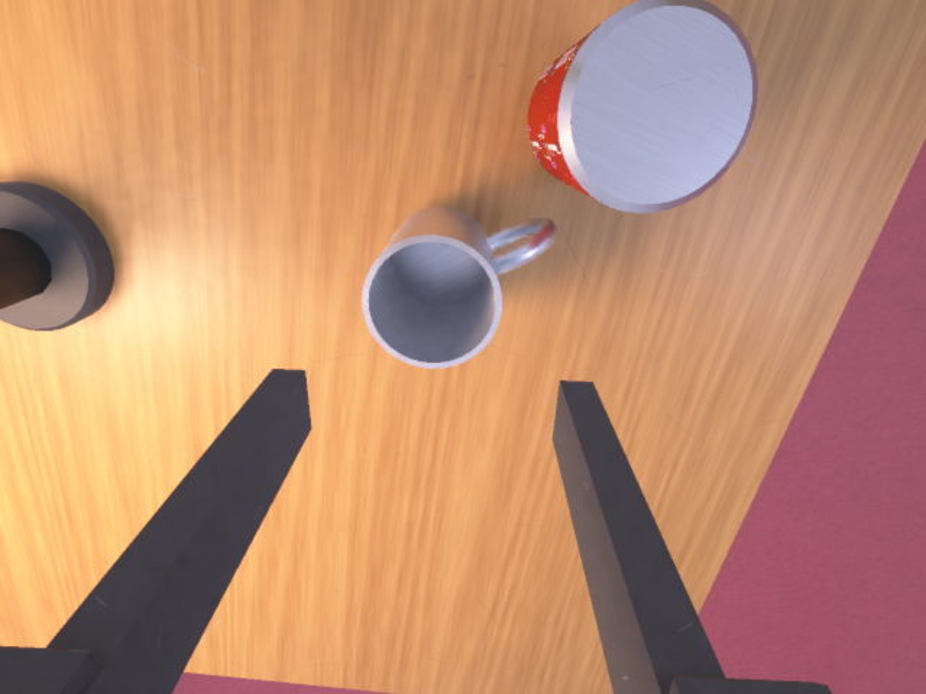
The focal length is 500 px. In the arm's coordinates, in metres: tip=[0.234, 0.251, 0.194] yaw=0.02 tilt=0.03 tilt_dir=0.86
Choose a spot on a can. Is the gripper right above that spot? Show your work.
Can: pixel (647, 106)
Where the gripper would land: (449, 259)
Error right in the picture ≈ 0.074 m
Error up in the picture ≈ 0.085 m
Picture right, in the arm's axes = (cos(yaw), sin(yaw)) = (cos(0.02), sin(0.02)) = (1.000, 0.020)
Picture up, in the arm's axes = (-sin(yaw), cos(yaw)) = (-0.020, 1.000)
Move = error right × picture right + error up × picture up = 0.074 × (1.000, 0.020) + 0.085 × (-0.020, 1.000) = (0.072, 0.086) m
Goal = tip + move = (0.234, 0.251) + (0.072, 0.086) = (0.306, 0.337) m
Distance to move = √(0.072² + 0.086²) = 0.112 m
Lined up (within 0.02 m)? 0.112 ≥ 0.02, so no
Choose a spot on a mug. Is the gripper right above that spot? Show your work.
Mug: pixel (444, 284)
Where the gripper would land: (449, 259)
Error right in the picture ≈ -0.002 m
Error up in the picture ≈ -0.016 m
Picture right, in the arm's axes = (cos(yaw), sin(yaw)) = (cos(0.02), sin(0.02)) = (1.000, 0.020)
Picture up, in the arm's axes = (-sin(yaw), cos(yaw)) = (-0.020, 1.000)
Move = error right × picture right + error up × picture up = -0.002 × (1.000, 0.020) + (-0.016) × (-0.020, 1.000) = (-0.002, -0.016) m
Goal = tip + move = (0.234, 0.251) + (-0.002, -0.016) = (0.232, 0.235) m
Distance to move = √((-0.002)² + (-0.016)²) = 0.016 m
Lined up (within 0.02 m)? 0.016 < 0.02, so yes
